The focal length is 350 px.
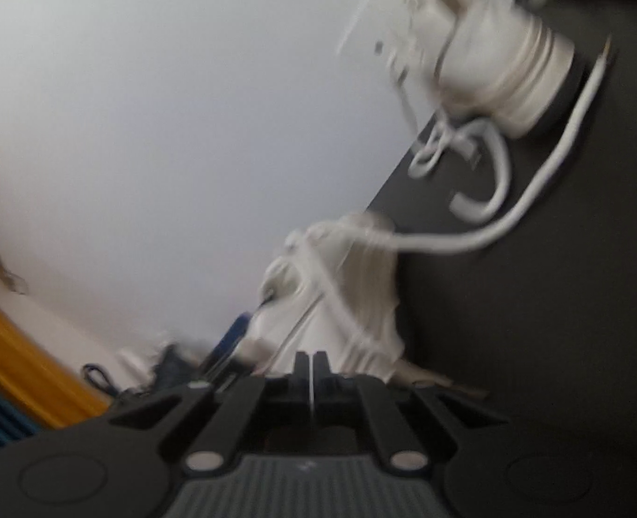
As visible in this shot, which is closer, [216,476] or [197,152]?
[216,476]

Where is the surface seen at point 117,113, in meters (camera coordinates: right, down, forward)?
(-0.386, -0.289, 0.551)

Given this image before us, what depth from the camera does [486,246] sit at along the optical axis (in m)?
0.183

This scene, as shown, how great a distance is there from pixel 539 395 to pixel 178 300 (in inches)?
37.07

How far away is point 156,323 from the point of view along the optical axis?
1038mm

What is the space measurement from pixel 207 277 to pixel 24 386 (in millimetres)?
1205

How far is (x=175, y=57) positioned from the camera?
46.1 centimetres

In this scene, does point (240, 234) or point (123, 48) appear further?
point (240, 234)

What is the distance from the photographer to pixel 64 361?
1.254 meters

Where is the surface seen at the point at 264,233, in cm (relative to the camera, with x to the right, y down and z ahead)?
(-10.5, -5.1, 67.2)

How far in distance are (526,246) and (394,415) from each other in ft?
0.397

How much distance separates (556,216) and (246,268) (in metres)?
0.678

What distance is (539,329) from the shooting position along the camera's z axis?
118mm

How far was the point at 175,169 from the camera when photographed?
0.617 m

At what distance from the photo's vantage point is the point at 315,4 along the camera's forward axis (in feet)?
1.232

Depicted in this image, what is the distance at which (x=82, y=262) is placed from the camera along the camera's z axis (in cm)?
92.8

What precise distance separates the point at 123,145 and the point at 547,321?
2.413ft

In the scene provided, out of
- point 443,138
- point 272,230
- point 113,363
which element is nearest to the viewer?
point 443,138

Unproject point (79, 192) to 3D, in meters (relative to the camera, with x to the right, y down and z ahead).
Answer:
(-0.608, -0.179, 0.725)

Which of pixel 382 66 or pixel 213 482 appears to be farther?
pixel 382 66

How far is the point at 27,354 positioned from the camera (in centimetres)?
115.1

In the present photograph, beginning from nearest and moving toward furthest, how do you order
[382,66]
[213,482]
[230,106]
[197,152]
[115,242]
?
[213,482], [382,66], [230,106], [197,152], [115,242]

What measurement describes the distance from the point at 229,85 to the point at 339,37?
0.188 meters
